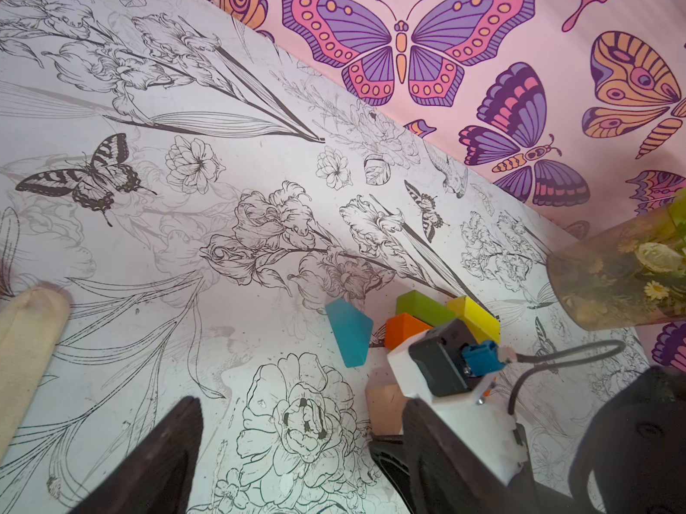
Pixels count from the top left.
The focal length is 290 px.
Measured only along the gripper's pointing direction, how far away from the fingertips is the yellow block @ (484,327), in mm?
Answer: 209 millimeters.
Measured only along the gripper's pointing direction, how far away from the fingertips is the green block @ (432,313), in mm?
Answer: 192 millimeters.
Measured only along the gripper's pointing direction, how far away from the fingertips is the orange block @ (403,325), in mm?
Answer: 168 millimeters.
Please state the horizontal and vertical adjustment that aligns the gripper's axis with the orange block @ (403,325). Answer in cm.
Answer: Right: 9.9 centimeters, down: 10.9 centimeters.
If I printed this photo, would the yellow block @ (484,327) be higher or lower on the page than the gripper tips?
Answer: Higher.
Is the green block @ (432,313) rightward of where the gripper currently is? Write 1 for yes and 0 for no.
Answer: 1
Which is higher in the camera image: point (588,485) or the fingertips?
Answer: The fingertips.
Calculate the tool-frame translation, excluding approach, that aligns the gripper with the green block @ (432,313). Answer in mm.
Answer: Right: 139 millimeters, down: 113 millimeters.
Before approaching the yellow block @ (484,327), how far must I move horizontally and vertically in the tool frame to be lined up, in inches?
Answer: Right: 8.5 inches, down: 5.8 inches.
